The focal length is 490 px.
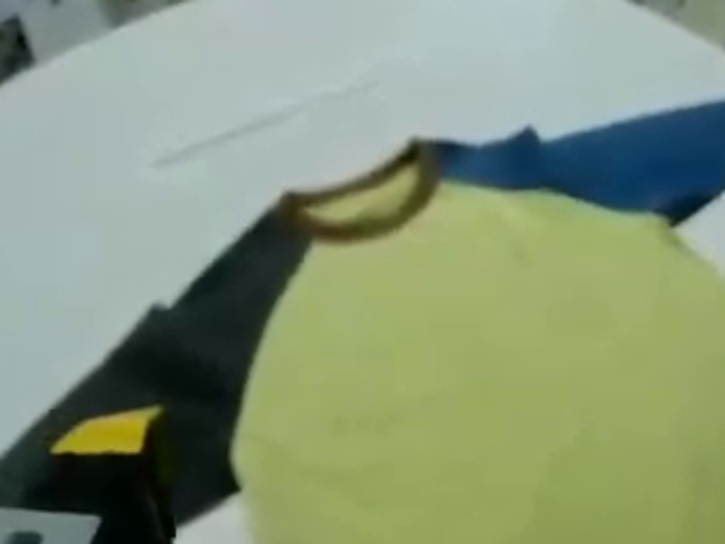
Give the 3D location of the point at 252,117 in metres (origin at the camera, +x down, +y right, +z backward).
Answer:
(-0.163, -0.125, -0.504)

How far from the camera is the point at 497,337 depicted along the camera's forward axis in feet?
0.959

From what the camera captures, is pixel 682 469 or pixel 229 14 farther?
pixel 229 14

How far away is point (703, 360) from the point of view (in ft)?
0.815

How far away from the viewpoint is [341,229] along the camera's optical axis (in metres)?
0.369

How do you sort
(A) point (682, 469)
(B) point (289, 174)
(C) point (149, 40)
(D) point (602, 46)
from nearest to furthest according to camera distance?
(A) point (682, 469) → (B) point (289, 174) → (D) point (602, 46) → (C) point (149, 40)

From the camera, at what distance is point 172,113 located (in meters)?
0.543

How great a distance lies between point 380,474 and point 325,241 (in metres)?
0.180

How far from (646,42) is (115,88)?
777 mm

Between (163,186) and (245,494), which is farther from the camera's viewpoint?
(163,186)

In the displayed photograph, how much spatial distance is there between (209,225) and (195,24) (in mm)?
549

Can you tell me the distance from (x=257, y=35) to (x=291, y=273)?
0.480 meters

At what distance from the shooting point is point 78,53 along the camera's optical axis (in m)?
0.787

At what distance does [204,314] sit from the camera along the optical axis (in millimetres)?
336

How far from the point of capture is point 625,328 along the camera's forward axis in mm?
276

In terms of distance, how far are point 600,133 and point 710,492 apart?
33.3 centimetres

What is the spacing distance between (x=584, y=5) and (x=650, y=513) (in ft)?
2.352

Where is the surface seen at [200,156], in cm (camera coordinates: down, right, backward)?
(-11.3, -17.1, -47.3)

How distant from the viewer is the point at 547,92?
46.4 centimetres

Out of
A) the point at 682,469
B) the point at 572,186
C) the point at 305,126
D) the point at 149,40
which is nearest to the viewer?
the point at 682,469

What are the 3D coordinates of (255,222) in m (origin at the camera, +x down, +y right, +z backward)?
(-0.037, -0.087, -0.381)

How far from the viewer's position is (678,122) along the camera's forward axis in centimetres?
39.7

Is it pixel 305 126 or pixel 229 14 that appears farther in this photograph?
pixel 229 14
